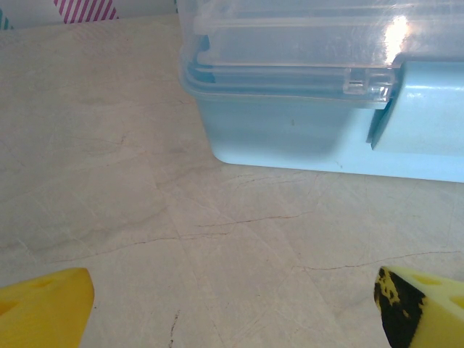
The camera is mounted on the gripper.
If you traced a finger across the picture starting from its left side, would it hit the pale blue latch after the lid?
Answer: yes
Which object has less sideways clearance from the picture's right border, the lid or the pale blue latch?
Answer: the pale blue latch
